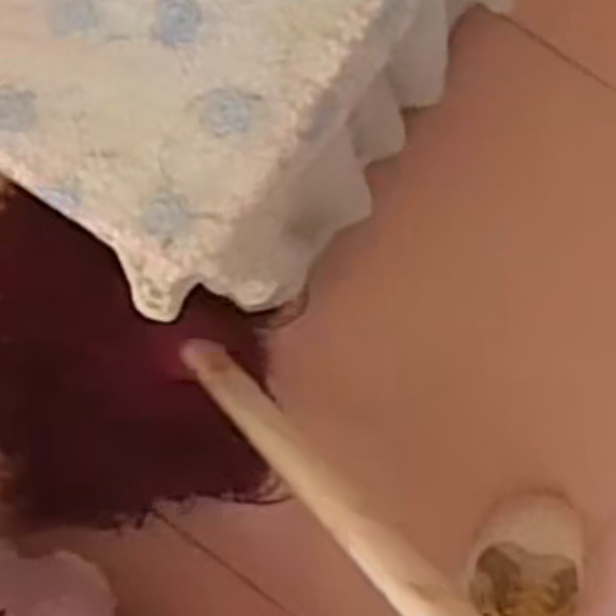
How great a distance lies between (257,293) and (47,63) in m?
0.204

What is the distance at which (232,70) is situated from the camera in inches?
29.07

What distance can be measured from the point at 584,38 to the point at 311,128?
1.665 feet

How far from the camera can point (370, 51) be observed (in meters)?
0.756

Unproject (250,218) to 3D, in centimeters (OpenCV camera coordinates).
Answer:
(-3.7, -5.8, 75.1)

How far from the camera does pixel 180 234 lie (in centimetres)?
74.2

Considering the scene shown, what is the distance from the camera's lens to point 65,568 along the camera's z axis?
1076 mm

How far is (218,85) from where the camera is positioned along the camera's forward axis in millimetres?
738

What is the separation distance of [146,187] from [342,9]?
16.8cm

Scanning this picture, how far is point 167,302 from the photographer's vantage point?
771mm

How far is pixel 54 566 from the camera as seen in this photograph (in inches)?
41.71

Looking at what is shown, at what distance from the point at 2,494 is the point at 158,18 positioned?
65.1 cm

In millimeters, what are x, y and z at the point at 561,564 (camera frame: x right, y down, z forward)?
(233, 237, 1088)

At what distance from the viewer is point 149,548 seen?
1191mm

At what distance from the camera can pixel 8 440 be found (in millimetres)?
1202

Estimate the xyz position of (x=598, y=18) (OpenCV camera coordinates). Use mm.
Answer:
(284, -283, 1141)
